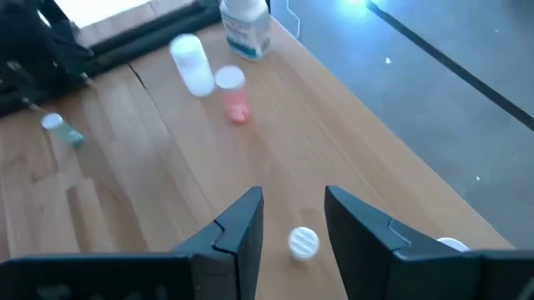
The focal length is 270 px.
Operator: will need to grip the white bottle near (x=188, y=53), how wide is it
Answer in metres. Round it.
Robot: about 0.03 metres
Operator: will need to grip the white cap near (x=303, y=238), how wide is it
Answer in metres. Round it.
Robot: about 0.02 metres
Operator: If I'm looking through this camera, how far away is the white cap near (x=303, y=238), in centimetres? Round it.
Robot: about 17 centimetres
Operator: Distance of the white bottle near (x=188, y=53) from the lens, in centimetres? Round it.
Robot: about 27 centimetres
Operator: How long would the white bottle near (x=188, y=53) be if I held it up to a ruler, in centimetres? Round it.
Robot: about 7 centimetres
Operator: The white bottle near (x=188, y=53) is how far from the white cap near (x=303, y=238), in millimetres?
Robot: about 209 millimetres
